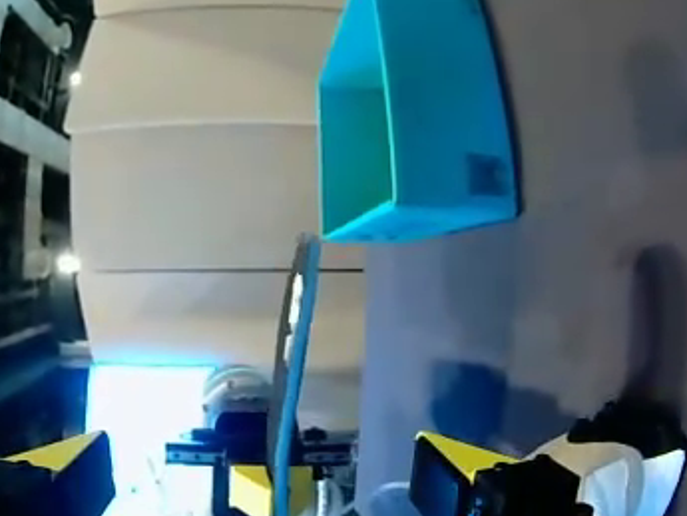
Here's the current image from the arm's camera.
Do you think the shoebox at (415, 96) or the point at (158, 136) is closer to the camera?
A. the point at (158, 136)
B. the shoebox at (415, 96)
B

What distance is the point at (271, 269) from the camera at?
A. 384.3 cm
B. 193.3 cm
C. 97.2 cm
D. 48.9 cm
B

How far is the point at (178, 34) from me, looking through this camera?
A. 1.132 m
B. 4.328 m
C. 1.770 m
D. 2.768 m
C

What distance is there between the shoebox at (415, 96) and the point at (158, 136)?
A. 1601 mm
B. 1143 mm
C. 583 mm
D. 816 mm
A

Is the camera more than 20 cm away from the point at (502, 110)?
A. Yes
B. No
A

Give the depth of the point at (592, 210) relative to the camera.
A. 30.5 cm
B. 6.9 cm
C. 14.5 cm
A

